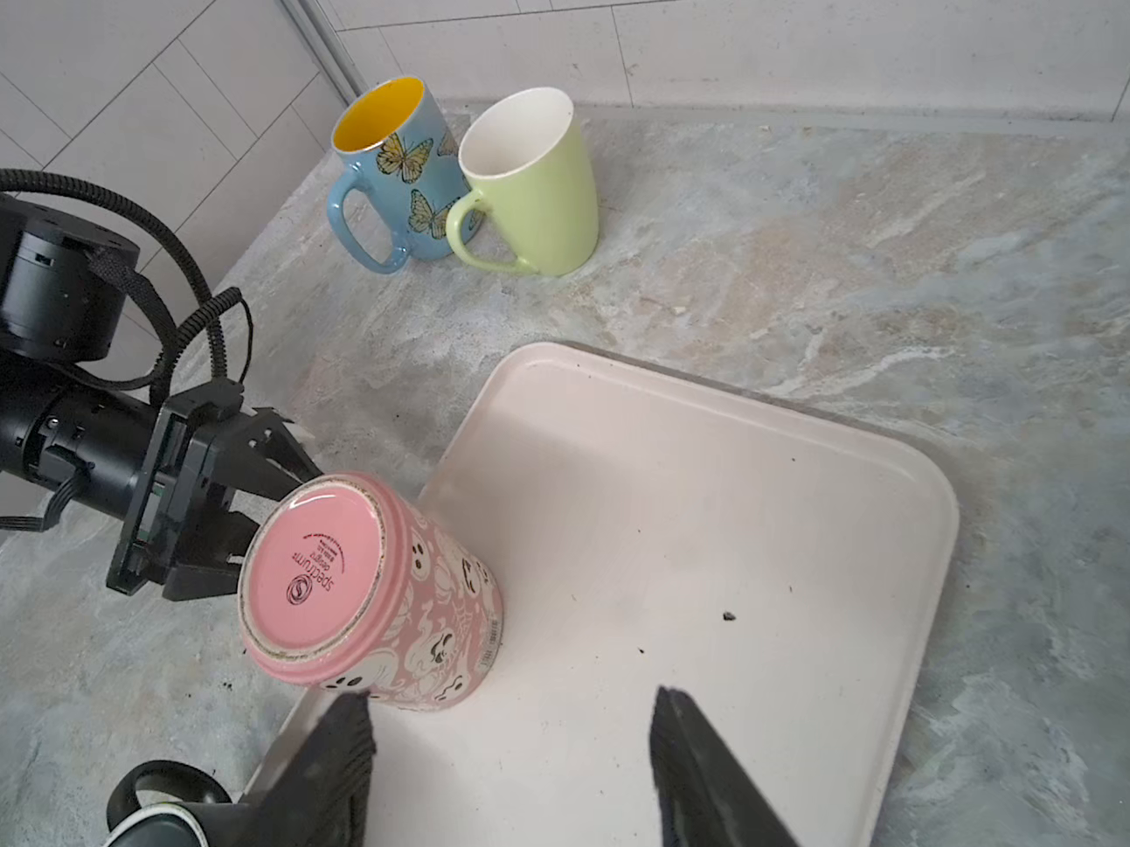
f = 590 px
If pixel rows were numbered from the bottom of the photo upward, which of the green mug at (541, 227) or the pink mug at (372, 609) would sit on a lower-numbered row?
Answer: the pink mug
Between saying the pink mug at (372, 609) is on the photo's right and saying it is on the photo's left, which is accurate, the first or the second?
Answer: the second
